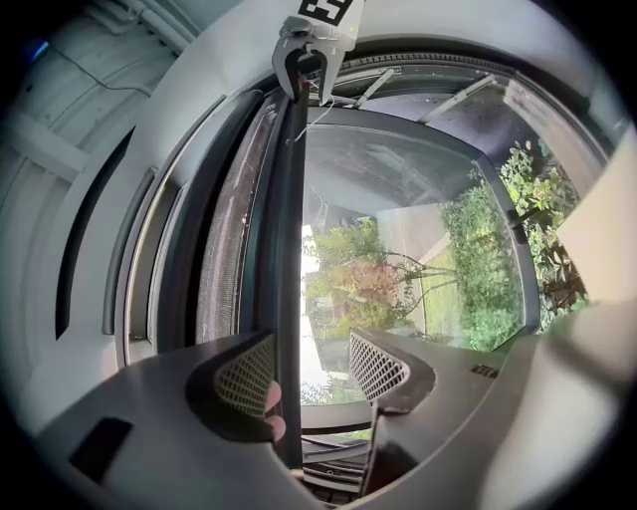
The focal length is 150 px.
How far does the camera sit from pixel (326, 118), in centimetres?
About 34.3cm.
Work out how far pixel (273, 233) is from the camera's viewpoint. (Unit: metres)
About 0.123m.
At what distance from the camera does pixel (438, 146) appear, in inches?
About 14.8in.
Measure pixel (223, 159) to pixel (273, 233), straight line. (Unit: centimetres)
About 16.5cm.
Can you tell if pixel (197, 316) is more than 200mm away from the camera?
No.
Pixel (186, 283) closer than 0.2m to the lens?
Yes.
